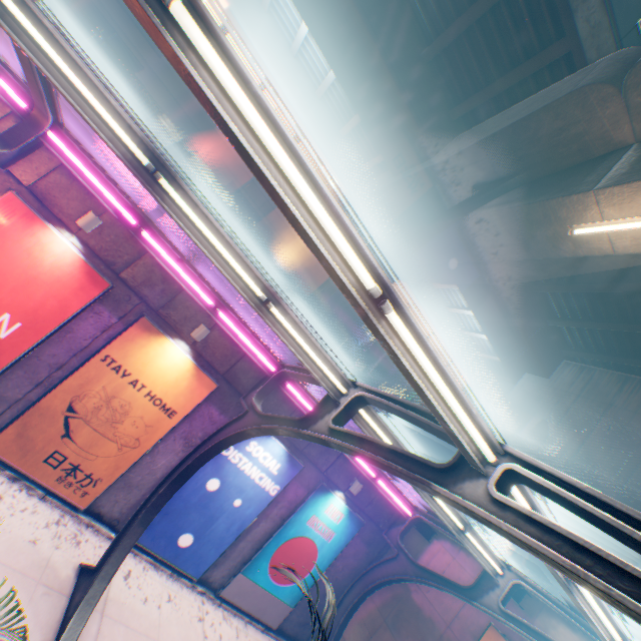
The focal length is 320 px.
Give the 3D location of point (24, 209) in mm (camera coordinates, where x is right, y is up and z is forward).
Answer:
(-6305, 2358, 6828)

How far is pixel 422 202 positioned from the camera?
10.4 metres

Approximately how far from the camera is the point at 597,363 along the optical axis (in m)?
13.1

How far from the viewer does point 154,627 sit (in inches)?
291

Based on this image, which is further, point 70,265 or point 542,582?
point 542,582

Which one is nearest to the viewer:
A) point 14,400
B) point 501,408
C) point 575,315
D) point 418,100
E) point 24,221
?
point 24,221

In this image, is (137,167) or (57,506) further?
(57,506)

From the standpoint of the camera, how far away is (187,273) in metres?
7.44

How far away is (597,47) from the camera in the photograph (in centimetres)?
712

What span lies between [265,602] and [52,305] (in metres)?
10.8

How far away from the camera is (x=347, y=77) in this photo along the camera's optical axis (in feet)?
33.5

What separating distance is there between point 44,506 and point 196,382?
4266 millimetres

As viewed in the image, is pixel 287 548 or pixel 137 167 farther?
pixel 287 548

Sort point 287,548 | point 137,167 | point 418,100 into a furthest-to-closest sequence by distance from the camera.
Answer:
point 287,548
point 418,100
point 137,167

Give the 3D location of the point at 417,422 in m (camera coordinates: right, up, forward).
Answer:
(1.34, -1.41, 4.45)

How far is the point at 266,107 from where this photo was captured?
206cm

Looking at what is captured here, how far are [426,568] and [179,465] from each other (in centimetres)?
777

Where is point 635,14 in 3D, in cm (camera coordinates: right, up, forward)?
(729, 709, 742)

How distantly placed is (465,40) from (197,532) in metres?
15.4

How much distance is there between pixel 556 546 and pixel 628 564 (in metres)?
0.44

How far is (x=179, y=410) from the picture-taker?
8547mm

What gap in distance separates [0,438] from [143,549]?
4.59m

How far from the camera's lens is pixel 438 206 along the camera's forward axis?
10016mm
